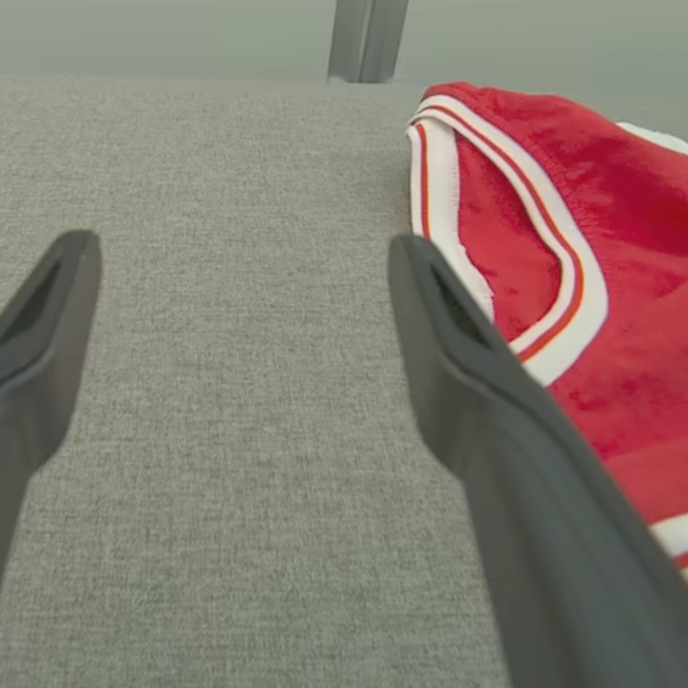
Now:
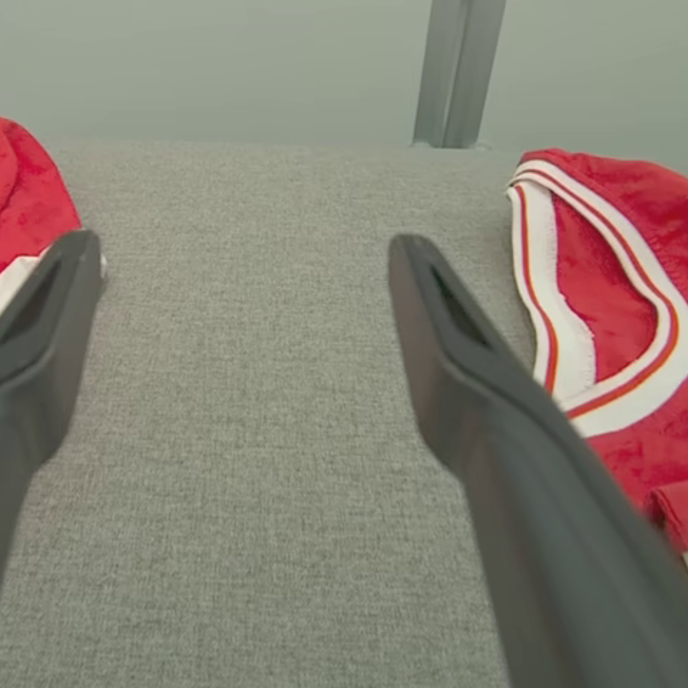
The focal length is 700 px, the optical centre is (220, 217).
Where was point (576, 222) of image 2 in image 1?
[481, 165]
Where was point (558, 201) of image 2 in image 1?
[462, 141]
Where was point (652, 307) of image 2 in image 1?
[558, 259]
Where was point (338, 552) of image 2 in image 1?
[188, 568]
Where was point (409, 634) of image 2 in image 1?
[264, 668]
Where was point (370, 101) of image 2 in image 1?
[281, 32]
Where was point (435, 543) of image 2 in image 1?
[302, 551]
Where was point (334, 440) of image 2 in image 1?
[194, 428]
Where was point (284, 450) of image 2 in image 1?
[134, 442]
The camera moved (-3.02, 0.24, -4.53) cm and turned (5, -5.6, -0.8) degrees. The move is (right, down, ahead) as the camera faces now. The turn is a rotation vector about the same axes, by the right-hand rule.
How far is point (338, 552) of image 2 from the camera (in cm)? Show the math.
Same point in image 1: (188, 568)
Lens distortion: small
Corrected for the turn = (188, 568) rotated by (-5, 5.6, 0.8) degrees = (251, 648)
Shift in y = 648 − 552 = 96 px
Pixels from centre = 648 − 217 = 431 px
Depth = (focal length × move down − pixels from centre × move ahead) / shift = (700 × 0.24 − 431 × (-4.53)) / 96 = (168 − (-1952.43)) / 96 = 2120.43 / 96 = 22.1 cm
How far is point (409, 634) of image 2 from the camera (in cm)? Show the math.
Same point in image 1: (264, 668)
Lens distortion: too large to triangulate
Estimated depth ≈ 20.0 cm
